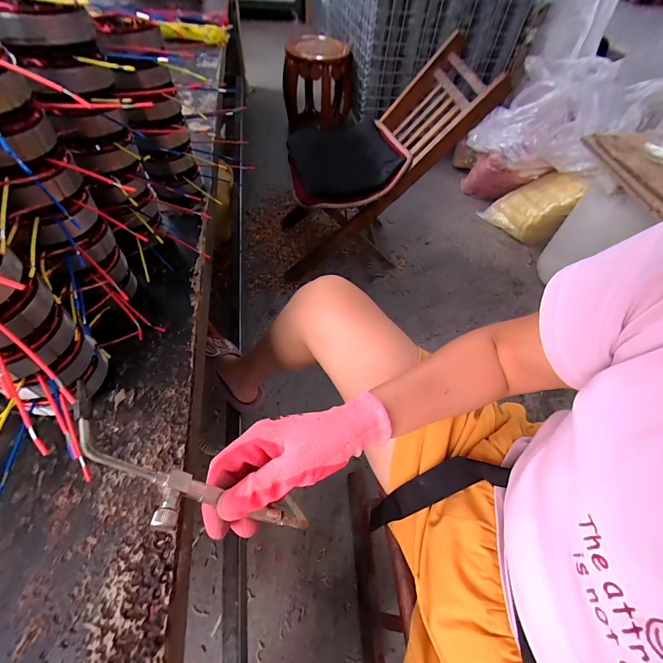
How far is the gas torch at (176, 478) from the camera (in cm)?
22.1
